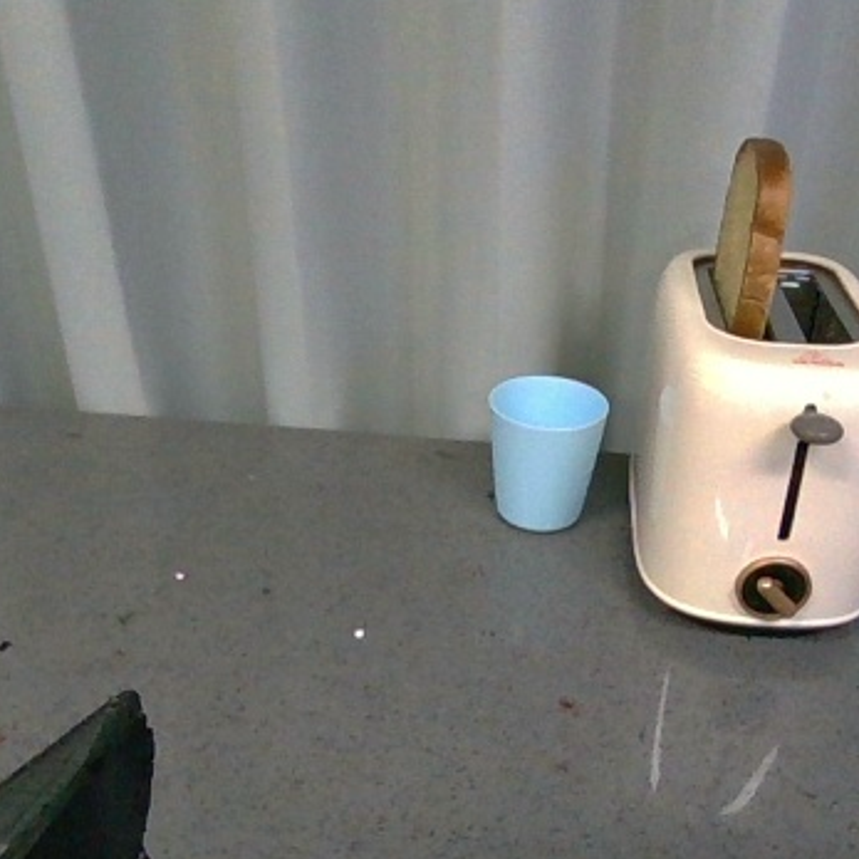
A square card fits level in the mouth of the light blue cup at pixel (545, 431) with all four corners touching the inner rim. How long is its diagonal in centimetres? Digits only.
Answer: 7.0
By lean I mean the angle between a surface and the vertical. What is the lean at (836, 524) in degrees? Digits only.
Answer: 2
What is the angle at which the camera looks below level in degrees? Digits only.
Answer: 26
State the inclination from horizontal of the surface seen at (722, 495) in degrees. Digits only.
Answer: 89
